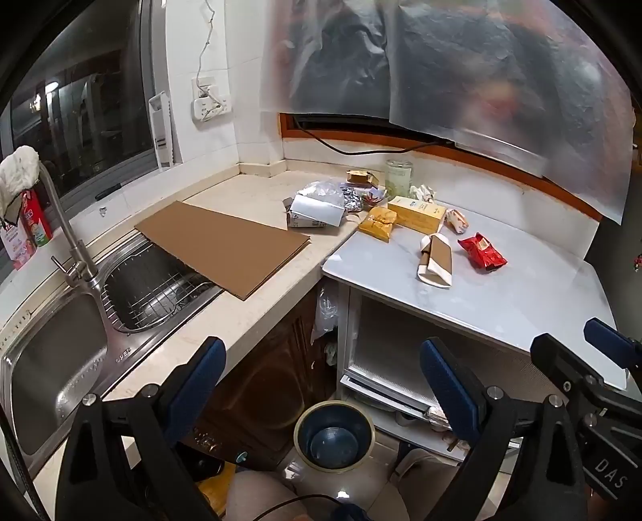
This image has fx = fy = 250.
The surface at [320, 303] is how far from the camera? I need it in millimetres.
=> Around 455mm.
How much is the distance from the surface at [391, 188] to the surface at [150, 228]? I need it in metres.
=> Around 0.610m.
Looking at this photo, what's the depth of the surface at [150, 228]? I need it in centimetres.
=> Around 53.2cm.
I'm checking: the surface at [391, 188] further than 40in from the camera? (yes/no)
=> No.
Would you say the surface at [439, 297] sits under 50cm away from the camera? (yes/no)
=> Yes.
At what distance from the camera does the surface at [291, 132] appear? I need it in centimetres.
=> Around 71.8cm.
